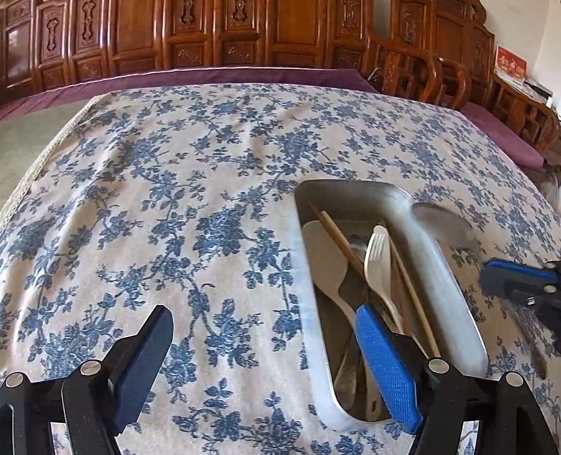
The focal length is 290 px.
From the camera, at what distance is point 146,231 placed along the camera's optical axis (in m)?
0.28

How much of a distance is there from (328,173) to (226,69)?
91.8cm

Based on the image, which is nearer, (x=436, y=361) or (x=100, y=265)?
(x=436, y=361)

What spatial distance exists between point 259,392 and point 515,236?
0.42 metres

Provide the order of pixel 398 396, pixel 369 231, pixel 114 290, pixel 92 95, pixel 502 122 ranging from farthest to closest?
pixel 502 122, pixel 92 95, pixel 369 231, pixel 114 290, pixel 398 396

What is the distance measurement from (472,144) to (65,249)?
757 mm

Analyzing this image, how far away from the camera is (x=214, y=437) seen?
154 millimetres

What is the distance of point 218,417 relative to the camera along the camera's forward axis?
165 mm

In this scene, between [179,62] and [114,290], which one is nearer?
[114,290]

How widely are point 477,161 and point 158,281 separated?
0.59 meters

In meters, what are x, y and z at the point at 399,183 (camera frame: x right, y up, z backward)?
(0.166, 0.061, -0.380)

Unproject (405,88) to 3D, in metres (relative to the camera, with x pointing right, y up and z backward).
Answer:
(0.449, 0.494, -0.888)

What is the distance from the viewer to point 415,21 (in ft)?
3.45

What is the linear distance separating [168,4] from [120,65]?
35.4cm

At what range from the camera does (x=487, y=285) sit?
145 millimetres

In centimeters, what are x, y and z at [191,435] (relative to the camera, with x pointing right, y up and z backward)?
(-5.8, -14.0, -15.2)

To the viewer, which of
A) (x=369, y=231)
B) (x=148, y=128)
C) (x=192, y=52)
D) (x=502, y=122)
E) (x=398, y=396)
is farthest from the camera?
(x=502, y=122)

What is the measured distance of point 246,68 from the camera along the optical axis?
1068 millimetres

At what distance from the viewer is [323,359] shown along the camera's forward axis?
15.7 cm

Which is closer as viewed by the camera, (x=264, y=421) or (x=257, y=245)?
(x=264, y=421)

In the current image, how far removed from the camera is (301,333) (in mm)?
219

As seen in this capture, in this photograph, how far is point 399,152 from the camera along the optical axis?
446 mm

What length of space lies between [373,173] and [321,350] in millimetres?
291
